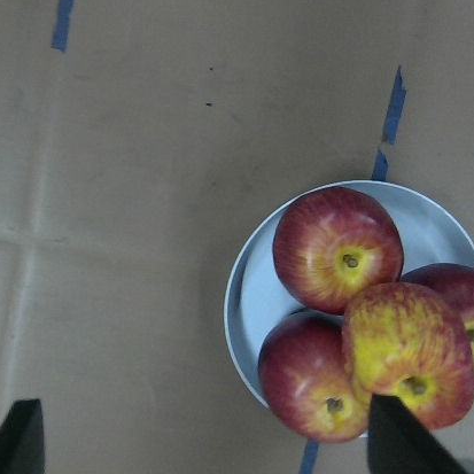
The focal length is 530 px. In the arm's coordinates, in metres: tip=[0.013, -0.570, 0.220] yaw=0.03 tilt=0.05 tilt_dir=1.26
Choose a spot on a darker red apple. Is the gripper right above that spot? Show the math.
Darker red apple: at (307, 389)
Going straight down, the gripper lands at: (177, 284)
Gap right in the image: about 0.073 m
Gap up in the image: about -0.054 m
Image right, in the arm's axes = (cos(yaw), sin(yaw)) = (cos(0.03), sin(0.03)) = (1.000, 0.030)
Image up, in the arm's axes = (-sin(yaw), cos(yaw)) = (-0.030, 1.000)
Move = gap right * image right + gap up * image up = 0.073 * (1.000, 0.030) + (-0.054) * (-0.030, 1.000) = (0.075, -0.052) m
Target = tip + move = (0.013, -0.570) + (0.075, -0.052) = (0.088, -0.622) m
Length of the move = sqrt(0.075^2 + (-0.052)^2) = 0.091 m
Lined up (within 0.02 m)? 0.091 >= 0.02, so no
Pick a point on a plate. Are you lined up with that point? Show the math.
Plate: at (258, 302)
Going straight down, the gripper lands at: (177, 284)
Gap right in the image: about 0.056 m
Gap up in the image: about -0.013 m
Image right, in the arm's axes = (cos(yaw), sin(yaw)) = (cos(0.03), sin(0.03)) = (1.000, 0.030)
Image up, in the arm's axes = (-sin(yaw), cos(yaw)) = (-0.030, 1.000)
Move = gap right * image right + gap up * image up = 0.056 * (1.000, 0.030) + (-0.013) * (-0.030, 1.000) = (0.056, -0.011) m
Target = tip + move = (0.013, -0.570) + (0.056, -0.011) = (0.069, -0.581) m
Length of the move = sqrt(0.056^2 + (-0.011)^2) = 0.057 m
Lined up (within 0.02 m)? 0.057 >= 0.02, so no
